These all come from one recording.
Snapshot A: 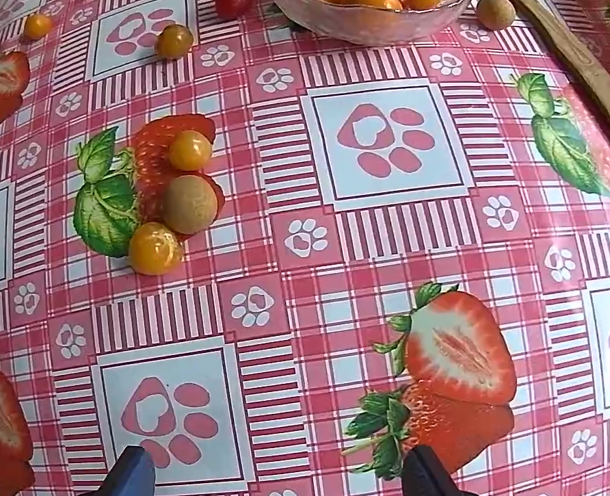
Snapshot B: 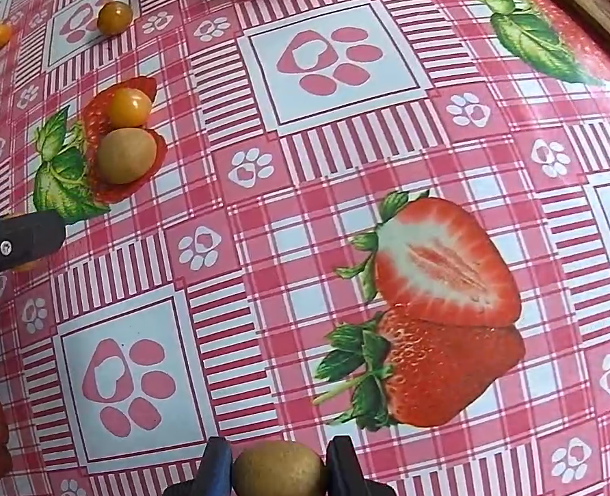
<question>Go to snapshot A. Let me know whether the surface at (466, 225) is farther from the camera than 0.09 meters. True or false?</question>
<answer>True</answer>
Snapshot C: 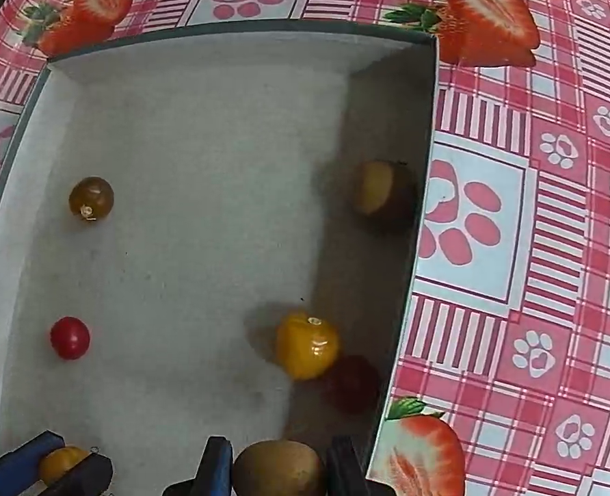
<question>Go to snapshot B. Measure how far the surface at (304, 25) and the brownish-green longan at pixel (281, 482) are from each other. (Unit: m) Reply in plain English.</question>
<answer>A straight line from the surface at (304, 25) to the brownish-green longan at pixel (281, 482) would be 0.203 meters long.</answer>
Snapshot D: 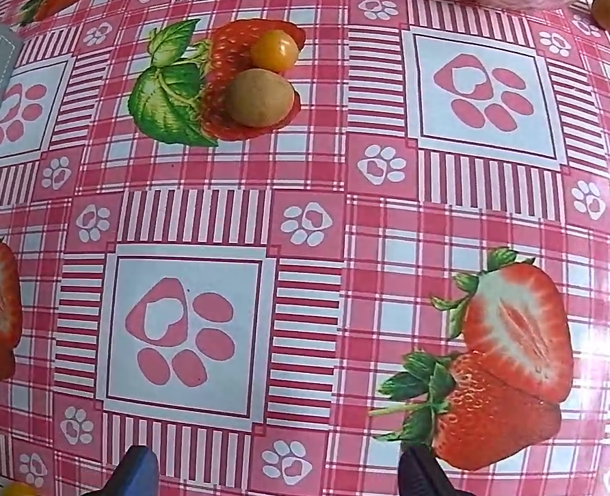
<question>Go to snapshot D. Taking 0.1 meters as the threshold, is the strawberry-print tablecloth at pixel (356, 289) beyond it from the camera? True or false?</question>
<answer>True</answer>
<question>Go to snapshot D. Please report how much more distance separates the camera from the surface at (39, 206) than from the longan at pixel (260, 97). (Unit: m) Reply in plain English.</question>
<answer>With the longan at pixel (260, 97) set to zero depth, the surface at (39, 206) sits at 0.024 meters.</answer>
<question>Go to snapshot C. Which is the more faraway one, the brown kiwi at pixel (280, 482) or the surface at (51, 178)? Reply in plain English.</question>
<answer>Of the brown kiwi at pixel (280, 482) and the surface at (51, 178), the camera is farther from the surface at (51, 178).</answer>
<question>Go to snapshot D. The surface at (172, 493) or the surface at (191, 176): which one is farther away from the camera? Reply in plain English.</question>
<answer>Measured from the camera, the farther of the surface at (172, 493) and the surface at (191, 176) is the surface at (191, 176).</answer>
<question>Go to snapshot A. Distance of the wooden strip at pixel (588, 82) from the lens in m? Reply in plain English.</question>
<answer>The distance between the lens and the wooden strip at pixel (588, 82) is 0.210 meters.</answer>
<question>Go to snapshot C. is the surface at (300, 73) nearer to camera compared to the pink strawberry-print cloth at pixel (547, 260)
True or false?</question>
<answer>False</answer>
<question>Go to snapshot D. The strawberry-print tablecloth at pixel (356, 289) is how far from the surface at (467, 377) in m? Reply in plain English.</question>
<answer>The real-world distance between the surface at (467, 377) and the strawberry-print tablecloth at pixel (356, 289) is approximately 0.056 meters.</answer>
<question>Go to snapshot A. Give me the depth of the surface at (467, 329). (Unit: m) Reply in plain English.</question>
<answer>Measured from the camera, the surface at (467, 329) is 0.183 meters away.</answer>
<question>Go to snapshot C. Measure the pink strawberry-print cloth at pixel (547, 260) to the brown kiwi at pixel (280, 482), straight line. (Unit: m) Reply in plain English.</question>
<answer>Taking depth into account, the pink strawberry-print cloth at pixel (547, 260) and the brown kiwi at pixel (280, 482) are 0.138 meters apart.</answer>
